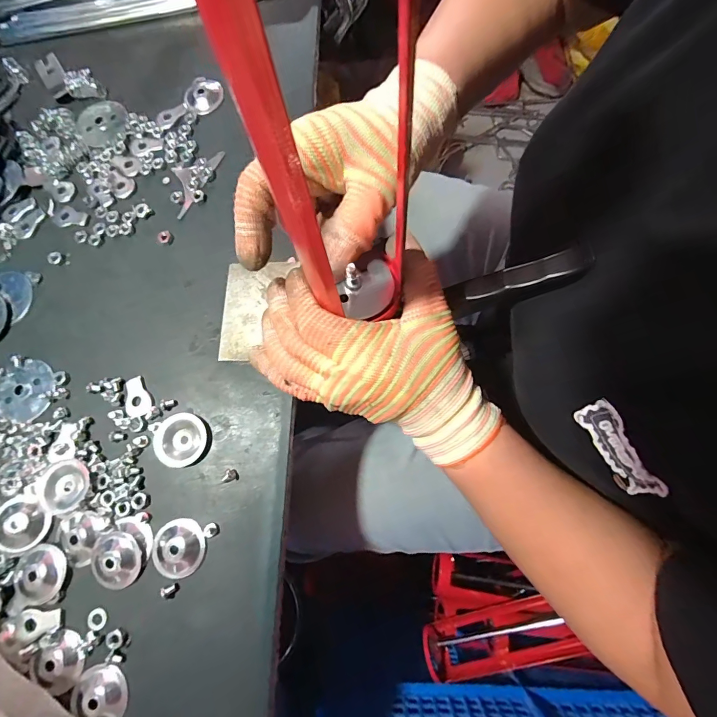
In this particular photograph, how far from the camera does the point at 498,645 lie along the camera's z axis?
43.0 cm

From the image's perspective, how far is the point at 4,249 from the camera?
1.021ft

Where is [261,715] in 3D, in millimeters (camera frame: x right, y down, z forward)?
(-54, 197, 214)

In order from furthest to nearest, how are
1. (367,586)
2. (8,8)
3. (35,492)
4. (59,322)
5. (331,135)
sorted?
(367,586) → (8,8) → (59,322) → (35,492) → (331,135)

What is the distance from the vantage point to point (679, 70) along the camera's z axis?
0.158 meters

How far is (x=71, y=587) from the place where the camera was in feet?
0.808

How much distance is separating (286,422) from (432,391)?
102 mm

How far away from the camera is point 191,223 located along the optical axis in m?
0.306

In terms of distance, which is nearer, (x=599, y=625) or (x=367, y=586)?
(x=599, y=625)

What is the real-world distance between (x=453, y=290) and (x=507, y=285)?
0.032m

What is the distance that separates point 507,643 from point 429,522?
19.8cm

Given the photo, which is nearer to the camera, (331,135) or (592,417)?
(592,417)

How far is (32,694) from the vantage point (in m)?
0.227

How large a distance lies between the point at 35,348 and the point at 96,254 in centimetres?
8.3

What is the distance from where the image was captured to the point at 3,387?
0.924 feet

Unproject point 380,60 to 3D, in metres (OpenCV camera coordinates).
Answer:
(0.045, -0.608, 0.790)

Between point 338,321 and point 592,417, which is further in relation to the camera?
point 338,321

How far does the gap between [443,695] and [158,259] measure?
50.8 cm

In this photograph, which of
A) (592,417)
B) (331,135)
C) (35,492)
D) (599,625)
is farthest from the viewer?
(35,492)

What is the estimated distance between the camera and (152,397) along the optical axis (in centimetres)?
27.1

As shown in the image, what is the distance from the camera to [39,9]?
0.365 metres

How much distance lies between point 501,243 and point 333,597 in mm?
597

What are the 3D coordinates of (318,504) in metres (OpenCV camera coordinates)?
(-0.036, 0.132, 0.350)
